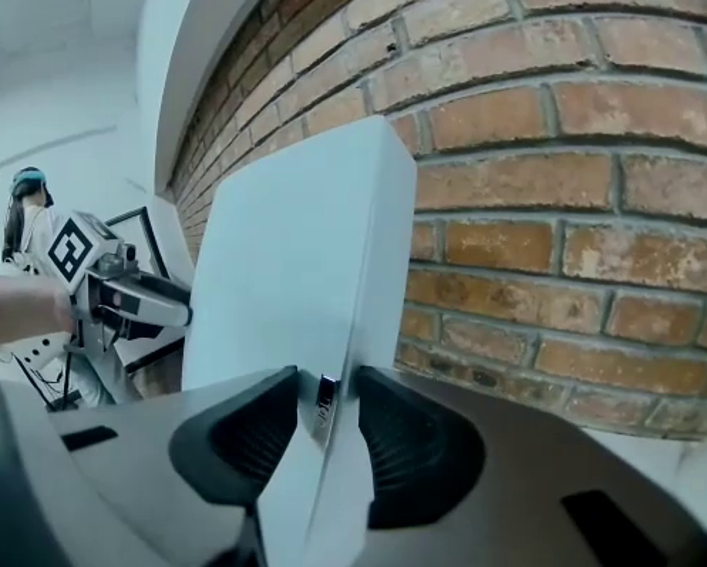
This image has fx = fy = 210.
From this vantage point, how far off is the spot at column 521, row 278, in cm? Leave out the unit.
19.5

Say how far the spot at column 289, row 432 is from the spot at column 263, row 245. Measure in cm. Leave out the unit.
10.9

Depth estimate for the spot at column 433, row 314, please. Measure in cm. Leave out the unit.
27.9

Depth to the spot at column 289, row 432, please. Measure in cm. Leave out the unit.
9.4

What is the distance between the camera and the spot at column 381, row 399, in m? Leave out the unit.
0.086

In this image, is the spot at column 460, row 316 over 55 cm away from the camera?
no

